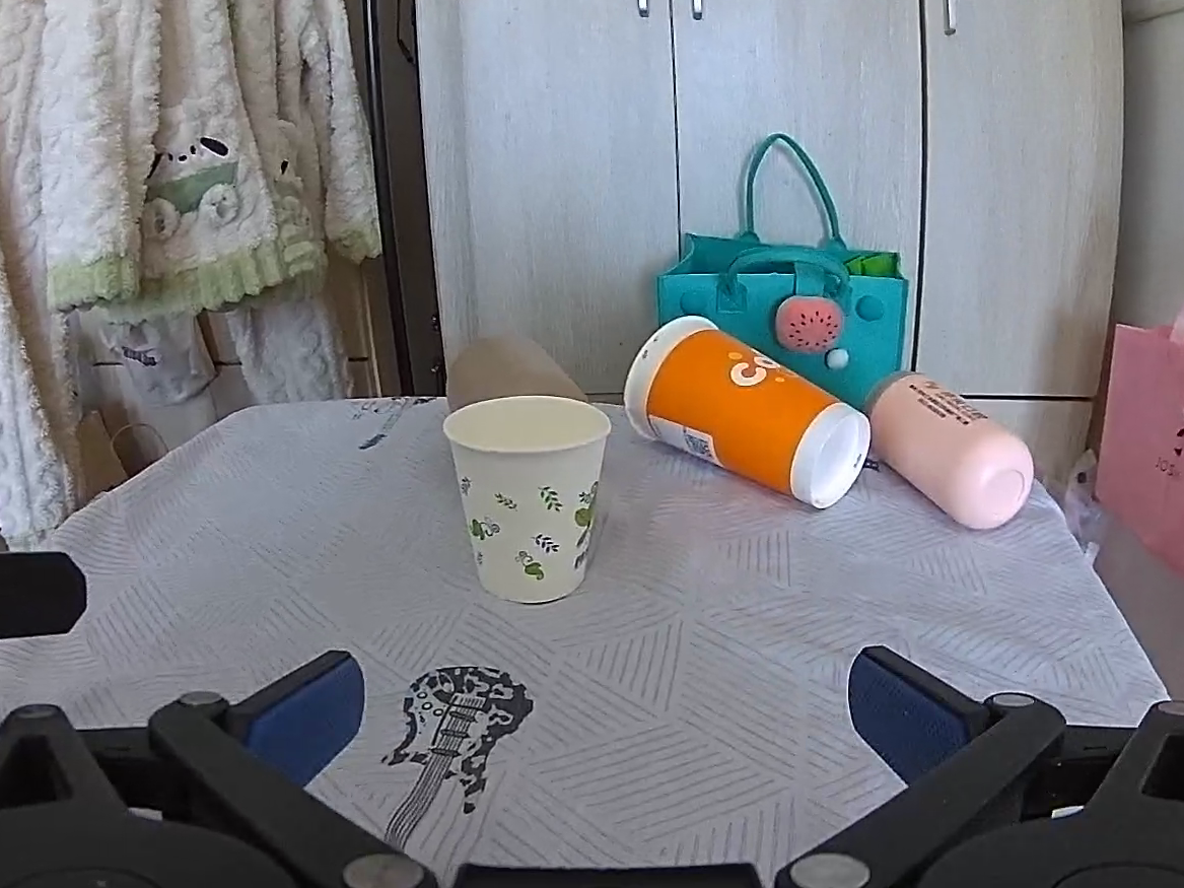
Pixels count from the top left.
1. When the orange cup @ (704, 394) and the pink bottle @ (952, 453) are slid together sideways, which edge of the pink bottle @ (952, 453) makes contact, left or right?
left
2. Which way would you flick the orange cup @ (704, 394), right or left from the camera's view, to widen its gap to the pink bottle @ (952, 453)?
left
